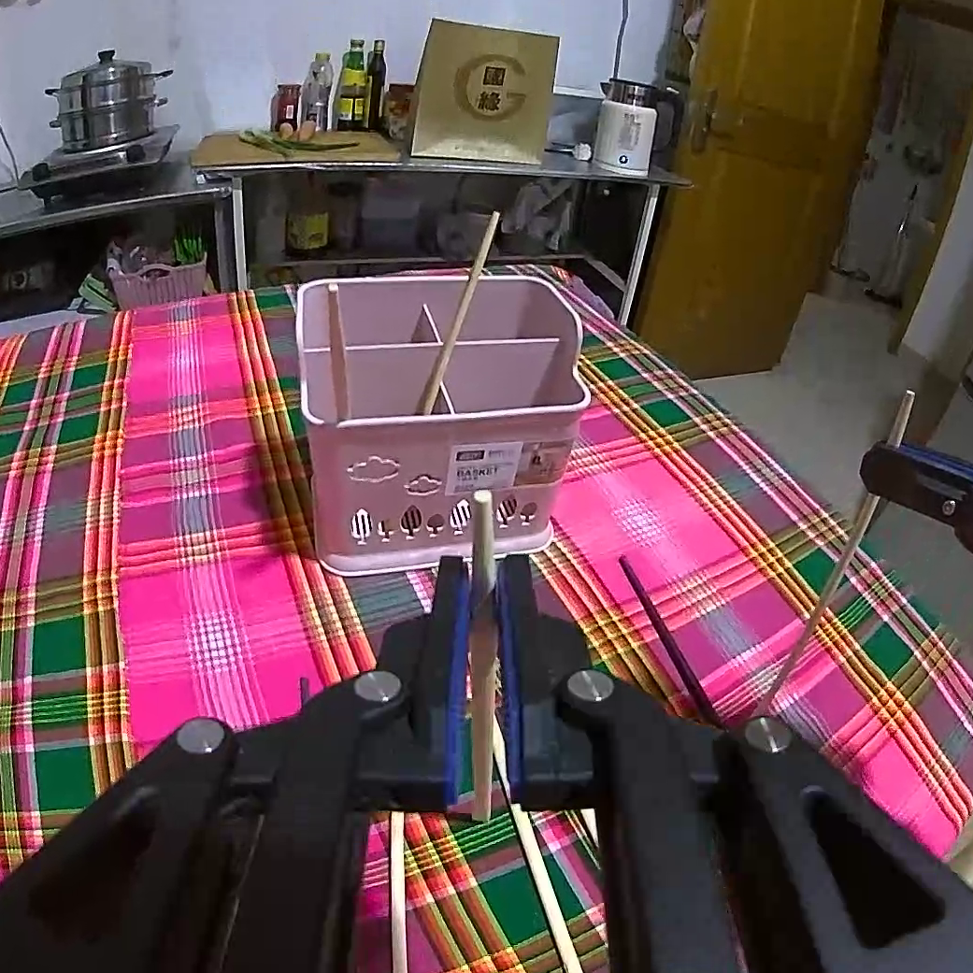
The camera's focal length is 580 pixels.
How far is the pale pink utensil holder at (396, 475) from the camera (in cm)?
28.6
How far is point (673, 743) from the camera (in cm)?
6.5
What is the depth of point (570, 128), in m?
1.40
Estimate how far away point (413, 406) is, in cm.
31.2
